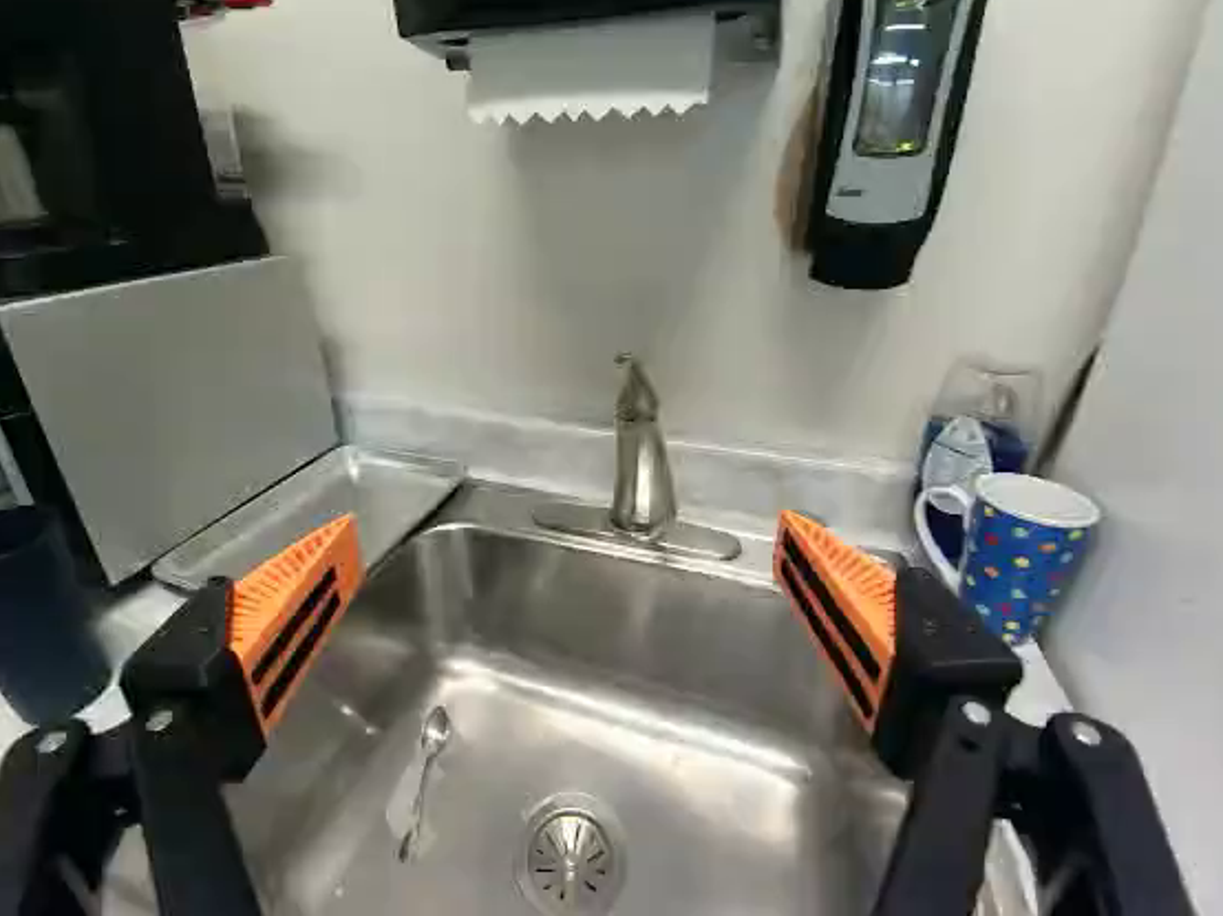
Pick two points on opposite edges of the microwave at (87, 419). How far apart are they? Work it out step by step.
Physical span ≈ 28.2 cm
Opposite edges: (80, 290), (98, 581)
Apparent span = √((98 - 80)² + (581 - 290)²) = 292 px
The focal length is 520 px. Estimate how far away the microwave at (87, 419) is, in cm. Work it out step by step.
Depth = focal length × physical span / apparent span = 520 × 28.2 / 292 = 50.2 cm
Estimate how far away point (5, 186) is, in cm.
53.1
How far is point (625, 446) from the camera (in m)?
0.591
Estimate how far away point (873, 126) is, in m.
0.430
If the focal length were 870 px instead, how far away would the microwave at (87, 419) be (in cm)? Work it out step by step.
Depth = focal length × physical span / apparent span = 870 × 28.2 / 292 = 84.0 cm
